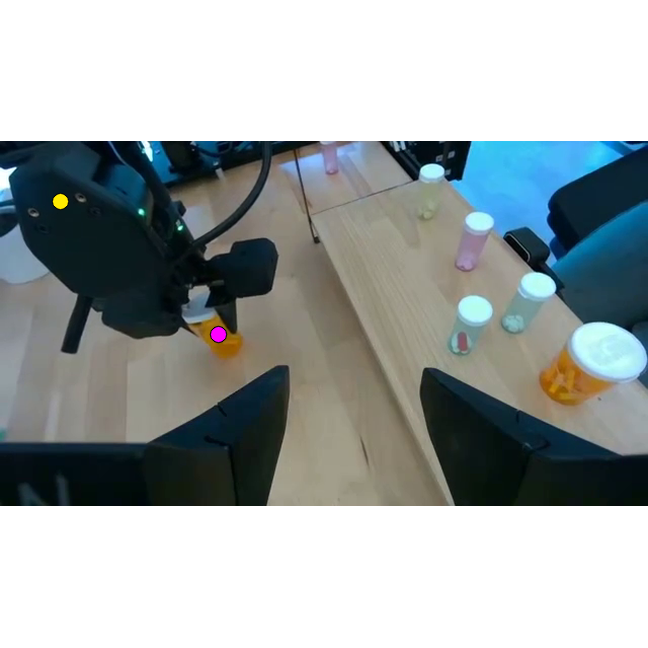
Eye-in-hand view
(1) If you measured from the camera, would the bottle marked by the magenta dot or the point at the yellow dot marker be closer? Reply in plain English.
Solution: Between the bottle marked by the magenta dot and the point at the yellow dot marker, the one more in the foreground is the point at the yellow dot marker.
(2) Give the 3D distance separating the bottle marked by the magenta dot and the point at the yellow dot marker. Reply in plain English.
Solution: Taking depth into account, the bottle marked by the magenta dot and the point at the yellow dot marker are 20.5 cm apart.
